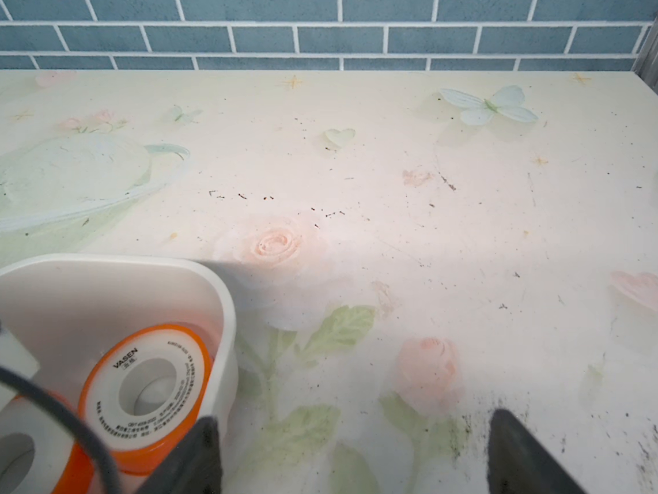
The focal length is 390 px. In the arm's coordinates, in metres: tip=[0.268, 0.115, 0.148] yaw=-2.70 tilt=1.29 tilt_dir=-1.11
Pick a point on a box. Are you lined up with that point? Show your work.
Box: pixel (226, 302)
Where the gripper would land if lowered straight down: below the picture
Offset right in the picture ≈ -0.069 m
Offset up in the picture ≈ 0.087 m
Picture right, in the arm's axes = (cos(yaw), sin(yaw)) = (cos(-2.70), sin(-2.70)) = (-0.904, -0.427)
Picture up, in the arm's axes = (-sin(yaw), cos(yaw)) = (0.427, -0.904)
Move = offset right × picture right + offset up × picture up = -0.069 × (-0.904, -0.427) + 0.087 × (0.427, -0.904) = (0.100, -0.049) m
New position = tip + move = (0.268, 0.115) + (0.100, -0.049) = (0.368, 0.066) m
Distance to move = √(0.100² + (-0.049)²) = 0.111 m
Lined up (within 0.02 m)? 0.111 ≥ 0.02, so no
